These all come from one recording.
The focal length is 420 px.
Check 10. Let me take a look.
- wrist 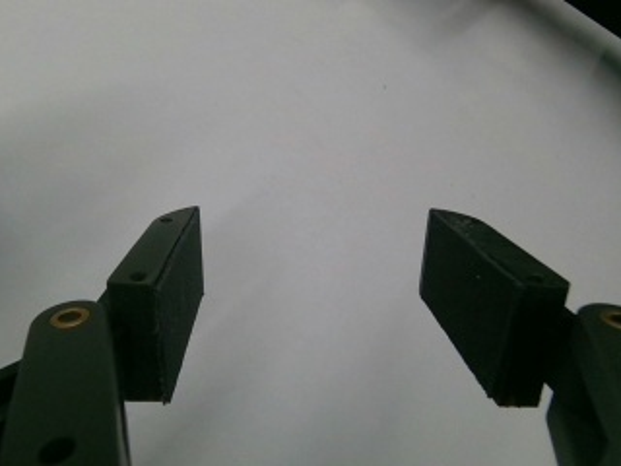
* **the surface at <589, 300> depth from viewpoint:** 23.1 centimetres
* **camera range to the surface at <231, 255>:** 17.2 centimetres
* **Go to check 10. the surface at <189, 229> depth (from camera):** 9.3 centimetres
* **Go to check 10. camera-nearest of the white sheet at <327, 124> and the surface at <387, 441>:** the surface at <387, 441>
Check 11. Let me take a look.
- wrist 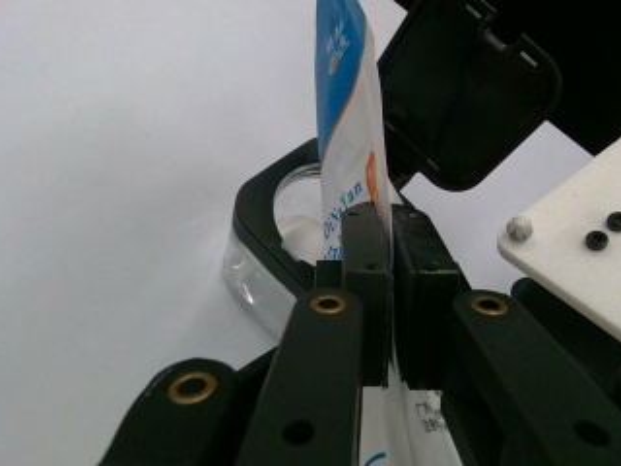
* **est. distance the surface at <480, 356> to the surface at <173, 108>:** 28.4 centimetres
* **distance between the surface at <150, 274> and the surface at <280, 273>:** 9.8 centimetres
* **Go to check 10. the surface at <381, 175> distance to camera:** 22.2 centimetres
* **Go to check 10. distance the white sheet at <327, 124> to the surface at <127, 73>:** 10.4 centimetres
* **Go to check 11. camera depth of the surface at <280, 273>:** 17.9 centimetres
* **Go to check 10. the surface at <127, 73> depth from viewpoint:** 19.7 centimetres
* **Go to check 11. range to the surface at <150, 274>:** 24.0 centimetres
